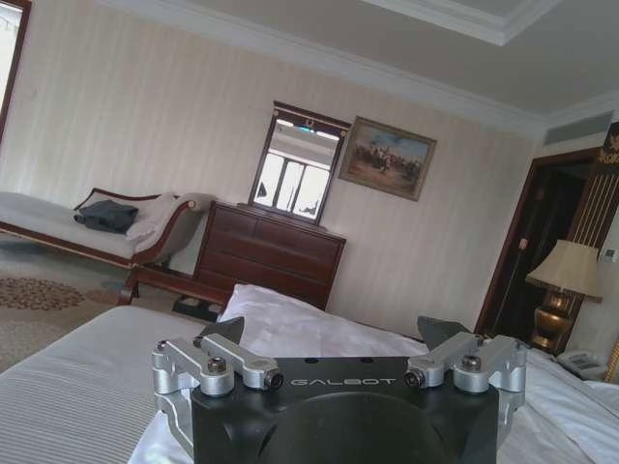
**The point at <40, 284> is how far from the camera?
Options: 168 centimetres | 259 centimetres | 109 centimetres | 71 centimetres**
259 centimetres

**Depth estimate for the point at <242, 236>, please.
Options: 316 centimetres | 222 centimetres**
316 centimetres

**What distance is the point at <591, 264> from the camera at?
Options: 49 centimetres | 232 centimetres | 106 centimetres**
232 centimetres

**Does the point at <535, 111> fall at a range of less than 100 centimetres from the camera?
Options: Yes | No**
No

**distance camera the point at <125, 96>
Options: 346 centimetres | 615 centimetres**
346 centimetres

**Work out how far the point at <28, 169> is from the camera's viewpoint.
Options: 745 centimetres | 1598 centimetres | 348 centimetres**
348 centimetres

**how far away is the point at <140, 61> from the camera in this shot
Options: 344 centimetres | 546 centimetres**
344 centimetres

